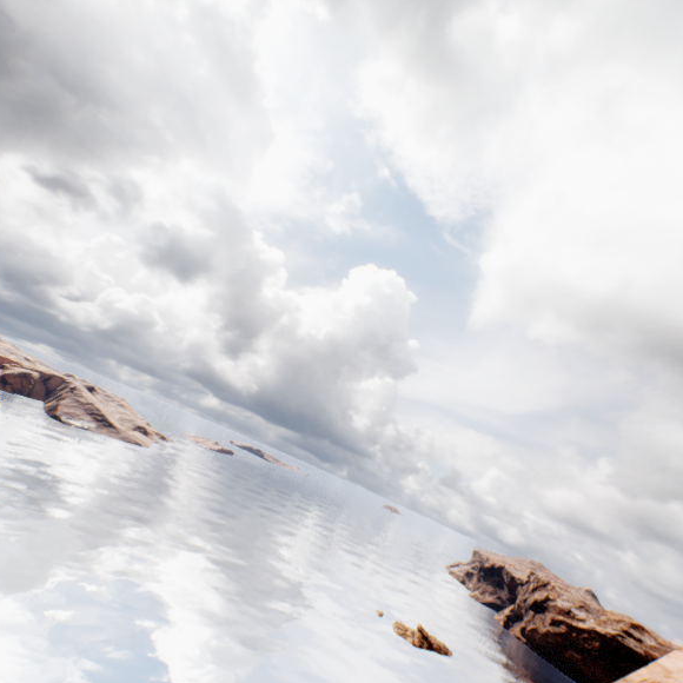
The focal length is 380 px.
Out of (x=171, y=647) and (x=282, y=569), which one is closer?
(x=171, y=647)

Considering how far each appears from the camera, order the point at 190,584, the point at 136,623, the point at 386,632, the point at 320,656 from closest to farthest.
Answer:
1. the point at 136,623
2. the point at 320,656
3. the point at 190,584
4. the point at 386,632

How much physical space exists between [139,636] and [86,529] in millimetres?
23286

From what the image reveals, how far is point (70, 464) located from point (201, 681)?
6102 centimetres

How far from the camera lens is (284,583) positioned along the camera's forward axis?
61.1 metres

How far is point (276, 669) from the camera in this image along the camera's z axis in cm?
3781

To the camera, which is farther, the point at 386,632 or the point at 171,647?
the point at 386,632

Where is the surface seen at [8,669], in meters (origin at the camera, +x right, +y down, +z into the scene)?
(-23.34, 23.16, 25.71)

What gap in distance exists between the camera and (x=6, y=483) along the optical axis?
5491 cm

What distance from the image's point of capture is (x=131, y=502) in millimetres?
68841

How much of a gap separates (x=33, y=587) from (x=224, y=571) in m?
26.5

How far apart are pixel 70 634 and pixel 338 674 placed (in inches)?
1118

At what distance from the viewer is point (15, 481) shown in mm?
57149

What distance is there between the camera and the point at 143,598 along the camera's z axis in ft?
133

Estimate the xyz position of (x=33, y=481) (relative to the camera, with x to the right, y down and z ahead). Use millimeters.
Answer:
(-49249, 22676, 59884)

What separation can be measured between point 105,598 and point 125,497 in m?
36.3

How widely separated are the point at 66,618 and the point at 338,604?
1671 inches

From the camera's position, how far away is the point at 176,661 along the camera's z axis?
3317 centimetres

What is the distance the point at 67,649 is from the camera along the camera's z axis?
2948 cm

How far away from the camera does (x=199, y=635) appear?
1506 inches

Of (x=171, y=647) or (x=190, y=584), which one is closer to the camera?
(x=171, y=647)

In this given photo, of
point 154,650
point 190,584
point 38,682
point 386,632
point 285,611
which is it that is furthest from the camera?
point 386,632

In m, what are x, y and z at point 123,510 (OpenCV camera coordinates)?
(-37.13, 29.11, 63.30)
